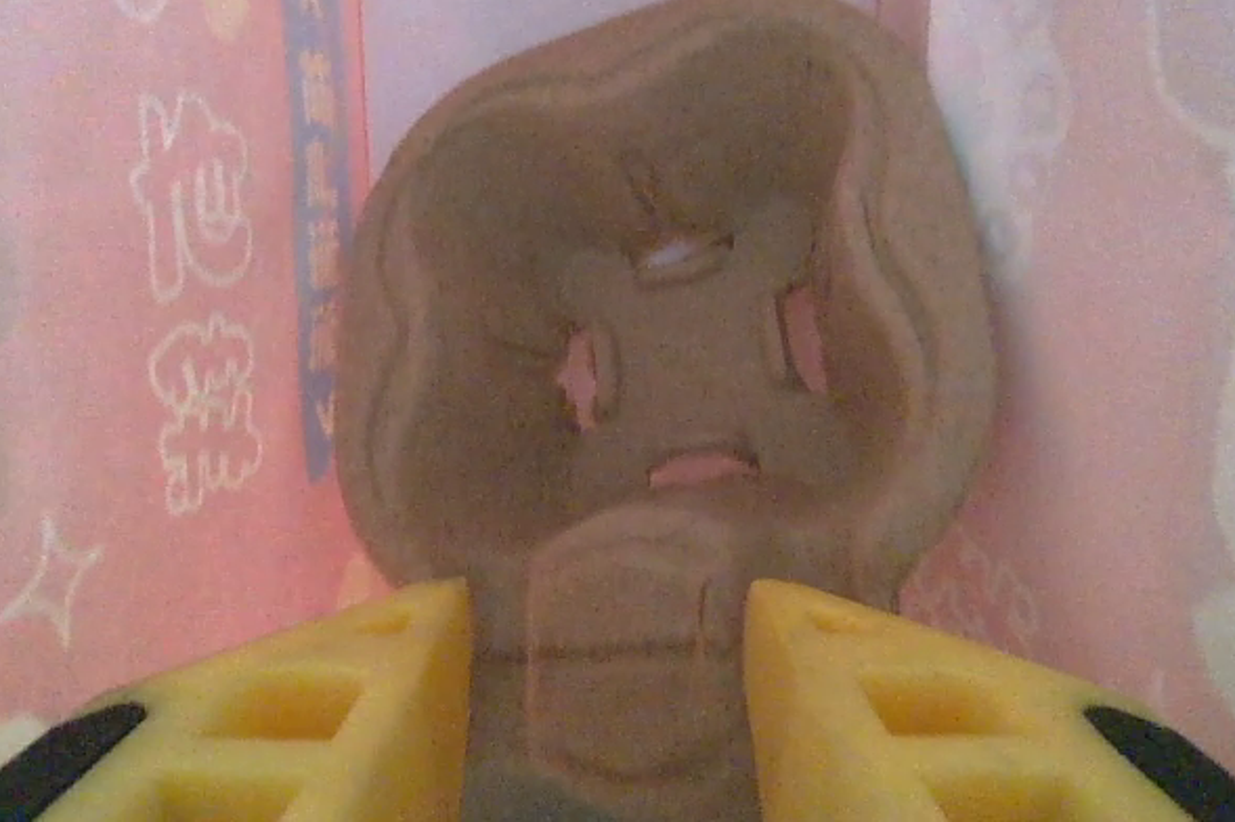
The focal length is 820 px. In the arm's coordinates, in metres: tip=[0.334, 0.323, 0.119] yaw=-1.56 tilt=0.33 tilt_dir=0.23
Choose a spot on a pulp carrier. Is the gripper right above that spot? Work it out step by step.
Pulp carrier: pixel (642, 361)
Where the gripper would land: (611, 620)
Error right in the picture: about 0.001 m
Error up in the picture: about 0.018 m
Picture right, in the arm's axes = (cos(yaw), sin(yaw)) = (cos(-1.56), sin(-1.56)) = (0.011, -1.000)
Picture up, in the arm's axes = (-sin(yaw), cos(yaw)) = (1.000, 0.011)
Move = error right * picture right + error up * picture up = 0.001 * (0.011, -1.000) + 0.018 * (1.000, 0.011) = (0.018, -0.001) m
Goal = tip + move = (0.334, 0.323) + (0.018, -0.001) = (0.352, 0.322) m
Distance to move = sqrt(0.018^2 + (-0.001)^2) = 0.018 m
Lined up (within 0.02 m)? 0.018 < 0.02, so yes
